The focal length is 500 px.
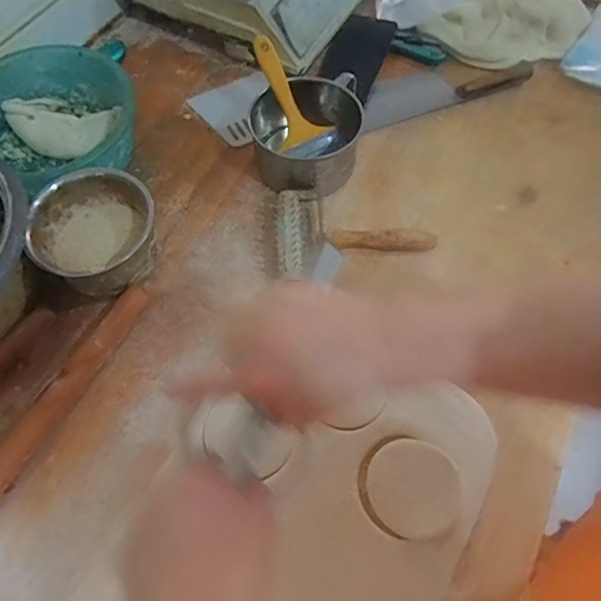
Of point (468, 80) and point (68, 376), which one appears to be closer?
point (68, 376)

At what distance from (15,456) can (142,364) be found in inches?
5.68

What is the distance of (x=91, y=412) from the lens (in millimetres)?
522

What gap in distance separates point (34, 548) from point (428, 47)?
0.80 meters

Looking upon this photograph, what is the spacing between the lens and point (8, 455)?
481 mm

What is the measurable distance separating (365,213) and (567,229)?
10.07 inches

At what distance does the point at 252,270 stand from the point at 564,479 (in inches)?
15.73

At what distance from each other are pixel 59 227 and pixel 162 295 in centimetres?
14.2

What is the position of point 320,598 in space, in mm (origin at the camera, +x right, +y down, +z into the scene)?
(17, 248, 420)

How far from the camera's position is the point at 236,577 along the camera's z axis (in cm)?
27.8

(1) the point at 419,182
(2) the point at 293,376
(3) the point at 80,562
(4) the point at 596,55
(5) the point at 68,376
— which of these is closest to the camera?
(2) the point at 293,376

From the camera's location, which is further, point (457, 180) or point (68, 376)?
point (457, 180)

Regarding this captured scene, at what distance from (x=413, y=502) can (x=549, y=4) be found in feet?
2.32

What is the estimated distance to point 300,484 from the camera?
0.47 m

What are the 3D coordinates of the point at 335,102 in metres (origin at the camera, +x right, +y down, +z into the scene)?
(0.044, -0.248, 0.633)

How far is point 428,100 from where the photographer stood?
0.75 metres

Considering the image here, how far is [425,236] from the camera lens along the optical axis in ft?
1.99

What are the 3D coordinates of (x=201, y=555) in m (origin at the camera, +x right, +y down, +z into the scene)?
(-0.054, 0.139, 0.276)

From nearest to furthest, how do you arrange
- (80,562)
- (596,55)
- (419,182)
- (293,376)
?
(293,376) → (80,562) → (419,182) → (596,55)

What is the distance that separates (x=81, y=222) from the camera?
1.933 feet

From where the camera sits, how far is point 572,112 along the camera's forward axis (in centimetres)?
71.5

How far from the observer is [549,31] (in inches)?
29.23

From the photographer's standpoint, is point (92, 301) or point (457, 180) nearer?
point (92, 301)
